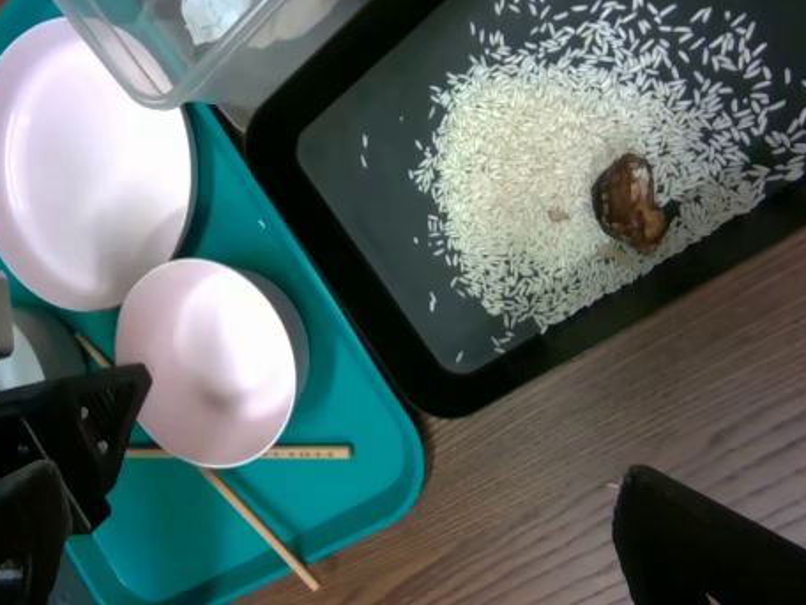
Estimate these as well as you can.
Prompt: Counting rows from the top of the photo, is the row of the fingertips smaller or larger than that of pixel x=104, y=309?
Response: larger

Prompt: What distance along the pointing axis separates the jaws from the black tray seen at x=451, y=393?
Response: ~18.5 centimetres

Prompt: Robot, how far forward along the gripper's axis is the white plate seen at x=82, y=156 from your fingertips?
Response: ~31.4 centimetres

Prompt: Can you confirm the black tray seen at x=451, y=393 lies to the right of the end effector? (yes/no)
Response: yes

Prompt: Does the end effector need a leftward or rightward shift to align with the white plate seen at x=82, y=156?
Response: left

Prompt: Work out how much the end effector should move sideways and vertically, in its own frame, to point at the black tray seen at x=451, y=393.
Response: 6.0 centimetres right, 11.0 centimetres down

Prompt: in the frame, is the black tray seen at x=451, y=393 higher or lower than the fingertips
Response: higher

